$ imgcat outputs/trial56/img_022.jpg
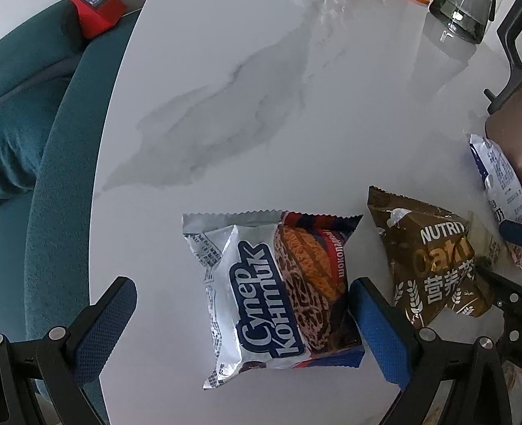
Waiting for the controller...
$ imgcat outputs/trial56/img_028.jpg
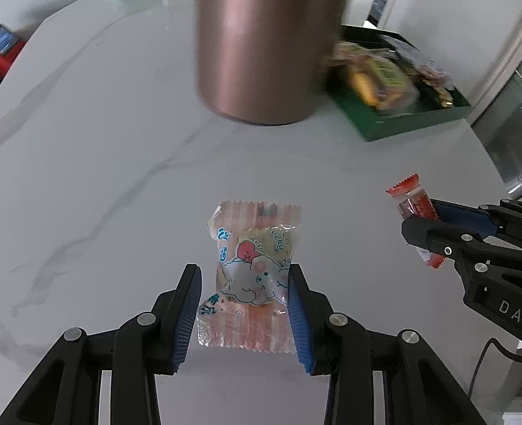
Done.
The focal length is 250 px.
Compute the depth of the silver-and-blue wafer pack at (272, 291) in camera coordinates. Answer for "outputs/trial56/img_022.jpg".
Looks like 8.9 centimeters.
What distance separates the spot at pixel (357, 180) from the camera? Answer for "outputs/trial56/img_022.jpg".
Estimated at 15.4 centimeters.
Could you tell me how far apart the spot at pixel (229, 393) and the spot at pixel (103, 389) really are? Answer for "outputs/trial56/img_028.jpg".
Around 9.2 centimeters.
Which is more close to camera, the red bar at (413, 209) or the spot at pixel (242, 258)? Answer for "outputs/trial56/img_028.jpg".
That's the spot at pixel (242, 258).
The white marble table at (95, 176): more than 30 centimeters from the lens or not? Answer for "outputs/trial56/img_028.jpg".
no
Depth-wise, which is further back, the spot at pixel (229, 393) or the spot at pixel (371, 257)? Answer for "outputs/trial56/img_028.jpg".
It's the spot at pixel (371, 257).
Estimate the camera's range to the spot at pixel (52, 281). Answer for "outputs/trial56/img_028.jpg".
Somewhere near 14.6 centimeters.
